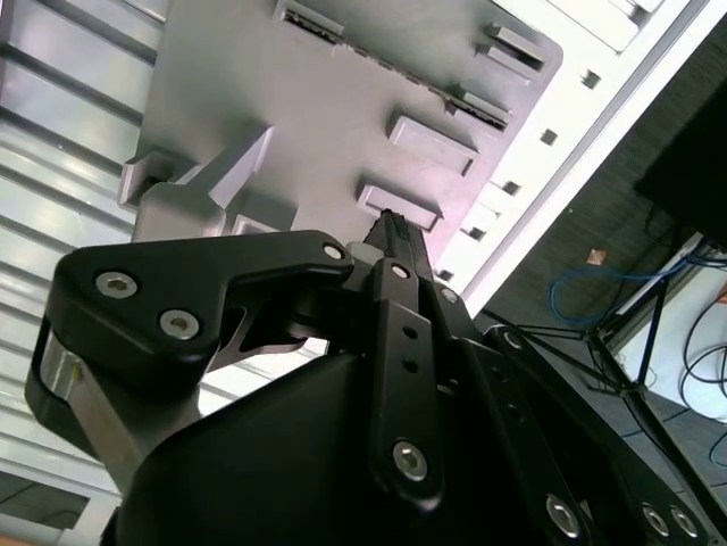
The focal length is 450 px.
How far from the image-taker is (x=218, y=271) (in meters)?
0.091

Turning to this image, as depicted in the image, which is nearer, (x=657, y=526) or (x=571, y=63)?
(x=657, y=526)

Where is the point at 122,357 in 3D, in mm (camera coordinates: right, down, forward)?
(-38, 14, 71)

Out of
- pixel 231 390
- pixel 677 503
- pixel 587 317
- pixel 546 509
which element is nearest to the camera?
pixel 546 509

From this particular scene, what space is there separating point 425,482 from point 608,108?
0.294 meters

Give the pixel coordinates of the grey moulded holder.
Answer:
[297, 102]

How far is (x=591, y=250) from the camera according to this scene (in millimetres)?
1271

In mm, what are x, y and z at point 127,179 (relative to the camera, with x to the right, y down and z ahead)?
(-136, -52, 260)

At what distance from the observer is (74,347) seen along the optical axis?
0.243 ft

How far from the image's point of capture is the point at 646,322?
3.958 ft

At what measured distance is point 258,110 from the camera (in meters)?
0.277

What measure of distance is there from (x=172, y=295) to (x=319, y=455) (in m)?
0.038

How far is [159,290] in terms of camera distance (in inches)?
3.12

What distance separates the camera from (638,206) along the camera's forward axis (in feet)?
3.942

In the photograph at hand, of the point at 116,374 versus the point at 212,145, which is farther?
the point at 212,145

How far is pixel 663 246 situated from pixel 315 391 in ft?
4.812

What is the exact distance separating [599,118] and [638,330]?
1150 millimetres

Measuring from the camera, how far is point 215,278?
8.9cm
